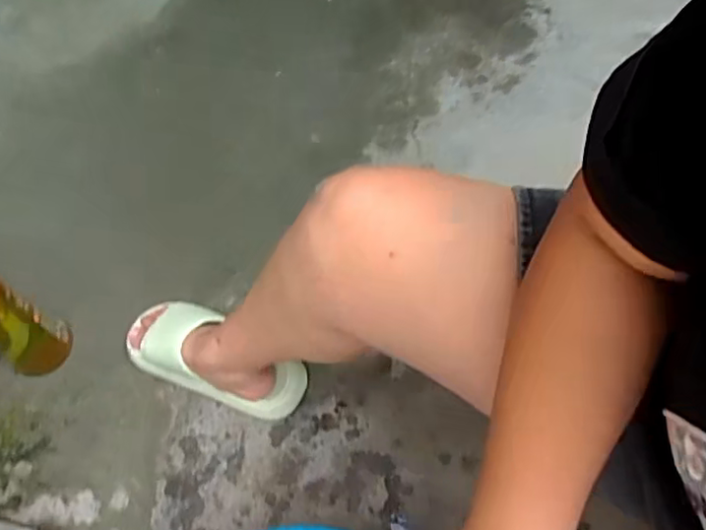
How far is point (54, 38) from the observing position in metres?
1.27

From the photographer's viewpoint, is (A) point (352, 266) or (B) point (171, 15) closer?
(A) point (352, 266)

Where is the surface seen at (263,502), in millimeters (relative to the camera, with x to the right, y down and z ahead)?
(-110, 291, 758)

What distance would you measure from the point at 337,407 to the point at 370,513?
139mm

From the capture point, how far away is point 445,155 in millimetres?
1012

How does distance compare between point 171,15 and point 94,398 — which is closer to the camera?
point 94,398

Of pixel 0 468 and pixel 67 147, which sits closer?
pixel 0 468

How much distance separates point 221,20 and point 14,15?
432 mm

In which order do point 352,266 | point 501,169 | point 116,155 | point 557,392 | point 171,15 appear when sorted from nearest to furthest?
point 557,392 < point 352,266 < point 501,169 < point 116,155 < point 171,15

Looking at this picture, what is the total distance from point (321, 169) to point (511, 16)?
1.583ft

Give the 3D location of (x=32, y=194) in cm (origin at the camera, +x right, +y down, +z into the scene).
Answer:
(-56.6, -12.5, 107.7)

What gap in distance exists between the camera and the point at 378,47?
120.9 centimetres

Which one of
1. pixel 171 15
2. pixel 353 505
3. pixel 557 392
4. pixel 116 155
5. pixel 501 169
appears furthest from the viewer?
pixel 171 15

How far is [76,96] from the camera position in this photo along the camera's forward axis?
3.984 ft

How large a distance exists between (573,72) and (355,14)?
0.49 m

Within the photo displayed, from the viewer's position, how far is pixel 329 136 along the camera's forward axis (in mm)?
1081

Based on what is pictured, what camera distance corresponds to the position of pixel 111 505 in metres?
0.78

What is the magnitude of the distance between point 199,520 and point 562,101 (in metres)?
0.83

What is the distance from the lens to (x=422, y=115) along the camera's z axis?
1.06 metres

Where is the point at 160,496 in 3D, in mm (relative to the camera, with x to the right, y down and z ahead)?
(-243, 291, 774)

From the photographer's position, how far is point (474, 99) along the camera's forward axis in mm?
1063

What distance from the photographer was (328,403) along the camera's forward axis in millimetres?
815

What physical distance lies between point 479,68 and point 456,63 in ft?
0.14
